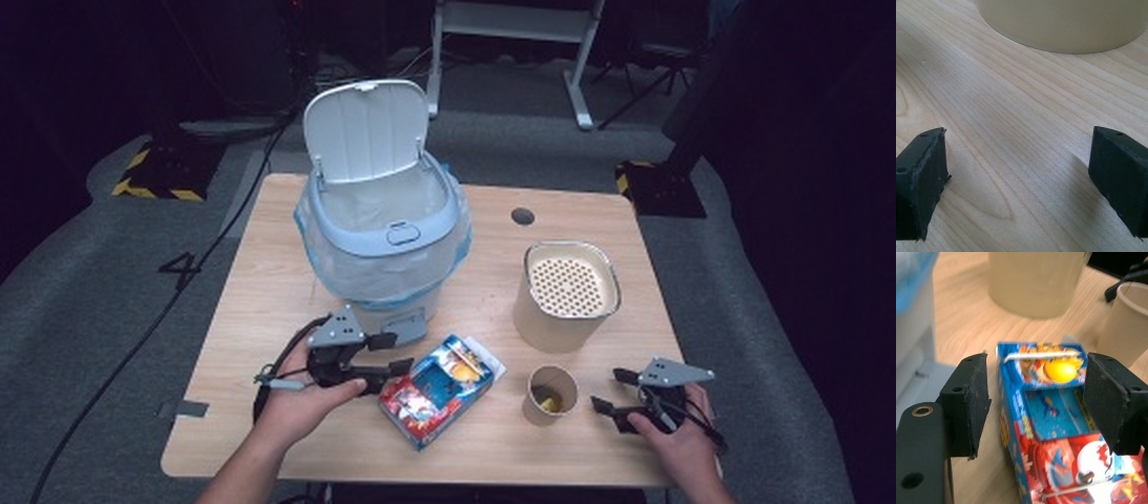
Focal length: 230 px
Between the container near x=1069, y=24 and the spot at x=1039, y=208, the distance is 3.9 inches.
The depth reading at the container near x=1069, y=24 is 5.2 inches.
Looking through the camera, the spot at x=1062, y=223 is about 3.8 inches away.
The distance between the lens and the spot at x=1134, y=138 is 4.8 inches.
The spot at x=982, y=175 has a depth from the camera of 4.1 inches.
